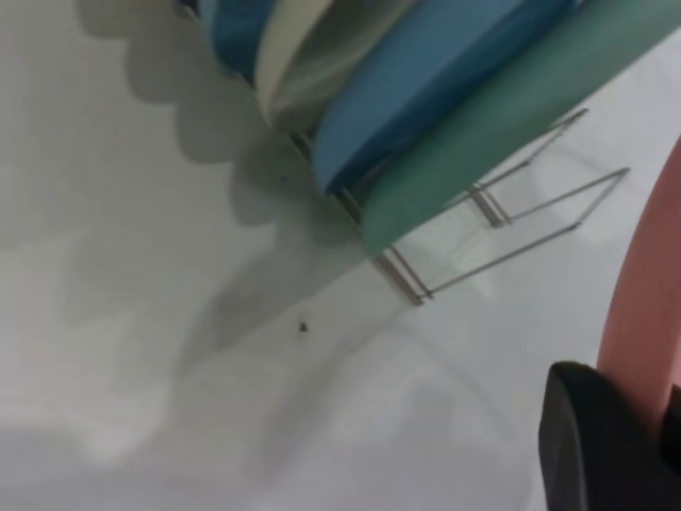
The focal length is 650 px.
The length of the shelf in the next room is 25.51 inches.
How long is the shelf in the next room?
The shelf in the next room is 25.51 inches long.
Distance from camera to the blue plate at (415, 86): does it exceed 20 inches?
No.
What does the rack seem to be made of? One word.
Metal
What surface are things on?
A plain white surface
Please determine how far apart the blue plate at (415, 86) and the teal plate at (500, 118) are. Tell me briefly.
About 1.2 inches apart.
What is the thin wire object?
It is a rack holding plates upright.
